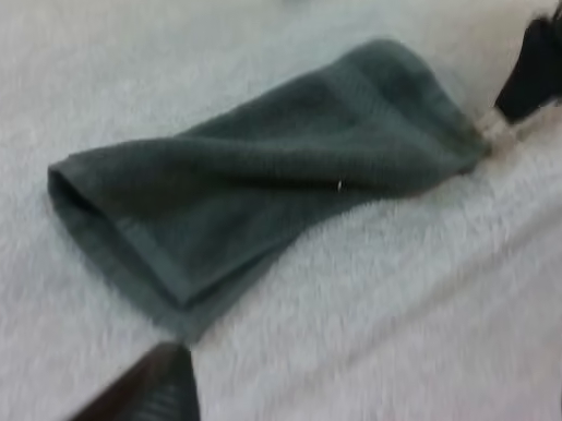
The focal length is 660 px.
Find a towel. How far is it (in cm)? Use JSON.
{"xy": [183, 216], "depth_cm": 42.2}
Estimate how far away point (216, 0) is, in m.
0.52
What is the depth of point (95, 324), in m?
0.38
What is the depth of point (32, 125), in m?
0.43
